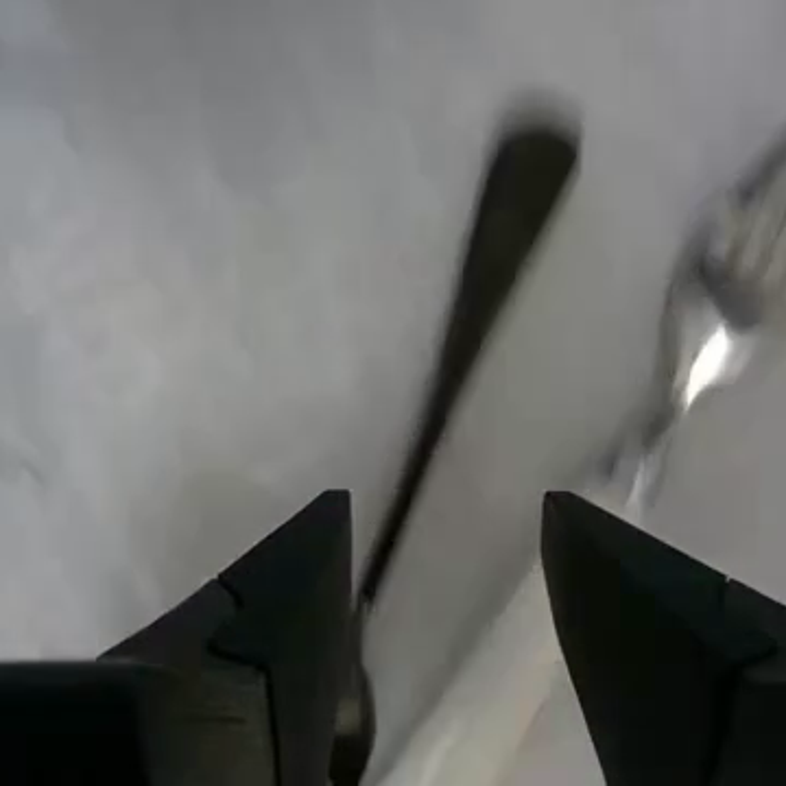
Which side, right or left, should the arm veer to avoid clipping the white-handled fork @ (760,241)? left
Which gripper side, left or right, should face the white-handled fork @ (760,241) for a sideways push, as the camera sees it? right
